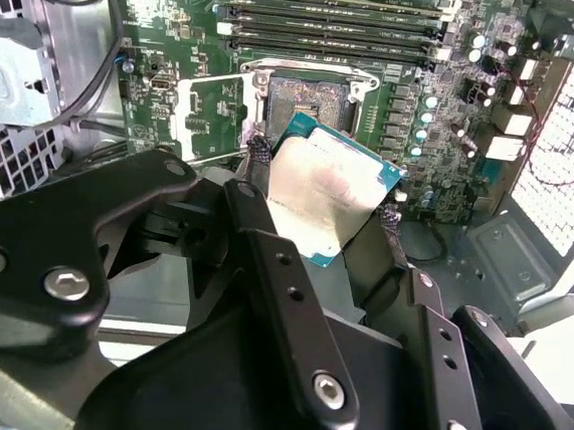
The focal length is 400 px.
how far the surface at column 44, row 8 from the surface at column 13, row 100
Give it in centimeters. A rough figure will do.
around 11 centimeters
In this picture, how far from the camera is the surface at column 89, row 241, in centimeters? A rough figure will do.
around 7 centimeters
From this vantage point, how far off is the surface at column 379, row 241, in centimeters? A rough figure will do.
around 14 centimeters
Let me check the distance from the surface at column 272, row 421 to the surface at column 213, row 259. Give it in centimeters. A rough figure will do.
around 6 centimeters
